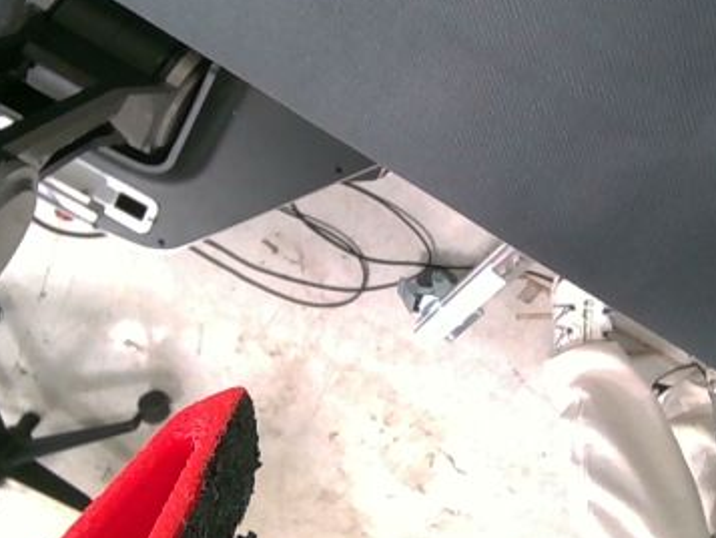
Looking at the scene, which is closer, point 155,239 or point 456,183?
point 456,183

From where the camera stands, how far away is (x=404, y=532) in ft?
6.204

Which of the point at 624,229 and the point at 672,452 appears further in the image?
the point at 672,452

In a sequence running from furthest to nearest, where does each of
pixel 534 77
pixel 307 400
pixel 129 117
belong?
pixel 307 400, pixel 129 117, pixel 534 77

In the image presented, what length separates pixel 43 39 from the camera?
0.762 m

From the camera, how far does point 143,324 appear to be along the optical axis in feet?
5.482

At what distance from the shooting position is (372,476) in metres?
1.789

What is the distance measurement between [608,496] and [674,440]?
153 mm

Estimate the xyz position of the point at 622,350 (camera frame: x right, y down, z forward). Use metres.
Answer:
(0.438, 0.135, 1.250)

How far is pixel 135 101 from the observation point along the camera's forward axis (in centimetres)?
77.1

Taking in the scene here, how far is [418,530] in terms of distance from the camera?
187.2 centimetres

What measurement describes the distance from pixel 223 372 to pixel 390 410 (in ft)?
1.192

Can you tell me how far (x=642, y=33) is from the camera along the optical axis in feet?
0.553

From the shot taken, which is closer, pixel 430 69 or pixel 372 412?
pixel 430 69

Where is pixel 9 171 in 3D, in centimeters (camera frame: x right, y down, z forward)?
(-21.2, -6.0, 49.2)

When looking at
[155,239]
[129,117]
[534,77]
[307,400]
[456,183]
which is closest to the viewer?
[534,77]

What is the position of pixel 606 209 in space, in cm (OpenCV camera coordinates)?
(6.6, -1.6, 19.8)

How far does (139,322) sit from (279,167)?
2.853ft

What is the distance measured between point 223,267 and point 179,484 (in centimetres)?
145.1

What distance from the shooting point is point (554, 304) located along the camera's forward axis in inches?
52.33

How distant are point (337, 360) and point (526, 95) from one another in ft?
4.668

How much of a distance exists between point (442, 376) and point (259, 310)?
0.382 metres

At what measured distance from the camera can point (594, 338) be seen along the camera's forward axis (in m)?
1.282
